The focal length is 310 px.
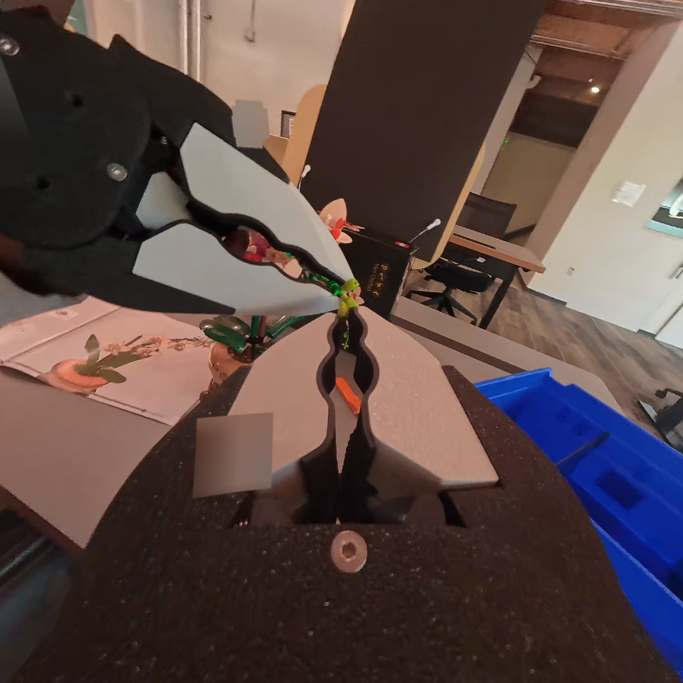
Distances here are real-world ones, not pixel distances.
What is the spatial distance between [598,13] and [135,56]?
21.632ft

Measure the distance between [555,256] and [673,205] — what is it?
3.926ft

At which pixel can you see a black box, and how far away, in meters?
[381,262], 0.440 meters

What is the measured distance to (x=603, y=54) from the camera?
4.105 meters

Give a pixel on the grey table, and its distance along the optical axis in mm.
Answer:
(63, 429), 293 mm

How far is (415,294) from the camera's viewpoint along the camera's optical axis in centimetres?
280.7

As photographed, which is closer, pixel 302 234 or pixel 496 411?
pixel 496 411

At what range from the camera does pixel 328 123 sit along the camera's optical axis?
53.7 centimetres

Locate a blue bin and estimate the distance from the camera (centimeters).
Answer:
(619,468), 34.4 centimeters

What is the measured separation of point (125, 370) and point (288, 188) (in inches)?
13.53

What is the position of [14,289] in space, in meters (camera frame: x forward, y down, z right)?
(0.119, -0.020, -0.122)

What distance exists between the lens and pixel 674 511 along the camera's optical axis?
0.302 meters

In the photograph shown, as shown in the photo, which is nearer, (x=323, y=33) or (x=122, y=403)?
(x=122, y=403)

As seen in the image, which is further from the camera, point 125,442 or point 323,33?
point 323,33

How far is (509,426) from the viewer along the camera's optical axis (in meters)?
0.075

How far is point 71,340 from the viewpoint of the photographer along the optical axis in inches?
15.15

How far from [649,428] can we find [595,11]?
5.381 metres

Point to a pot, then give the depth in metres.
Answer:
(224,363), 0.317 metres

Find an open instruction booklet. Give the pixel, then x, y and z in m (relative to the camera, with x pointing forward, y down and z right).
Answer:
(103, 353), at (0.384, 0.014, -0.288)

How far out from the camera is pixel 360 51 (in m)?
0.502

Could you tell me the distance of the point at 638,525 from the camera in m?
0.327

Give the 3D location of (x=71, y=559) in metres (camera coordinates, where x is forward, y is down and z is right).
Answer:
(0.302, 0.205, -0.254)
